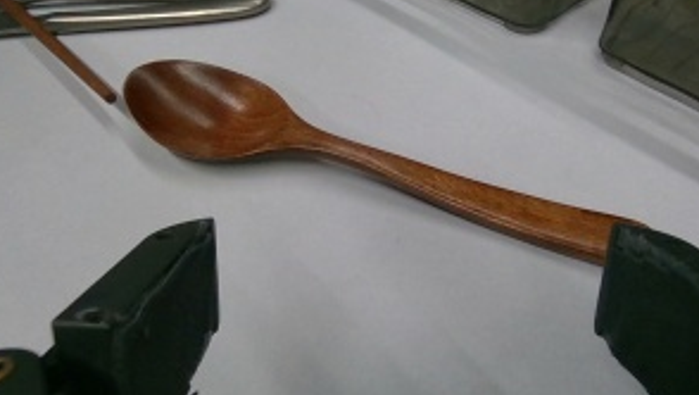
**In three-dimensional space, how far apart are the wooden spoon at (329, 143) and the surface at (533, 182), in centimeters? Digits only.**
6.8

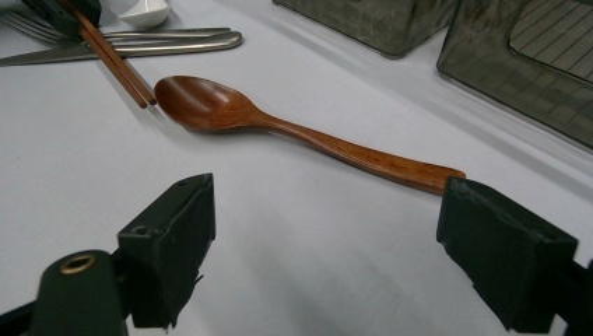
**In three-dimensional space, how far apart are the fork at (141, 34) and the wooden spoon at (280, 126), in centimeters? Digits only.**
17.6

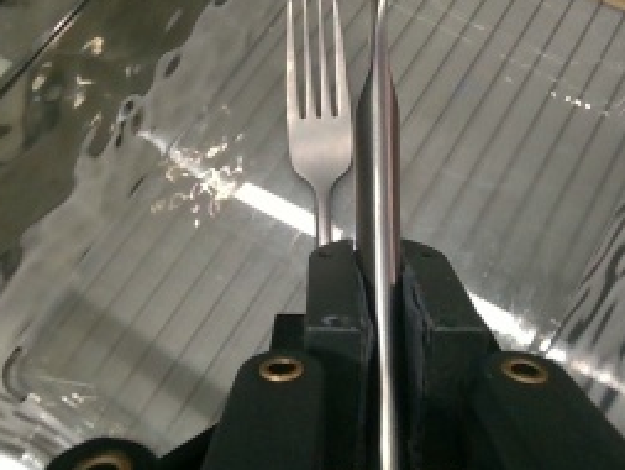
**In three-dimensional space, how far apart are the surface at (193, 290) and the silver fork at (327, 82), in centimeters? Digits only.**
8.9

